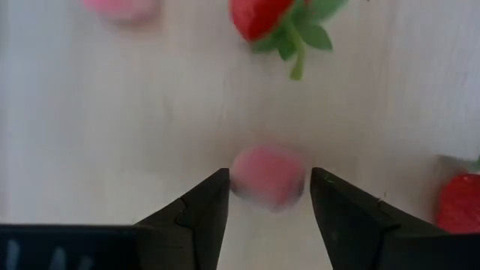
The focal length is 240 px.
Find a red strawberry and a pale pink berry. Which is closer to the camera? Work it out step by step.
Red strawberry: pixel (258, 15), depth ≈ 8.7 cm
Pale pink berry: pixel (268, 174), depth ≈ 10.8 cm
Compare the depths: 8.7 < 10.8
Answer: red strawberry
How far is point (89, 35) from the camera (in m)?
0.119
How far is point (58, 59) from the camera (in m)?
0.121
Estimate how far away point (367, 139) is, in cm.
11.2
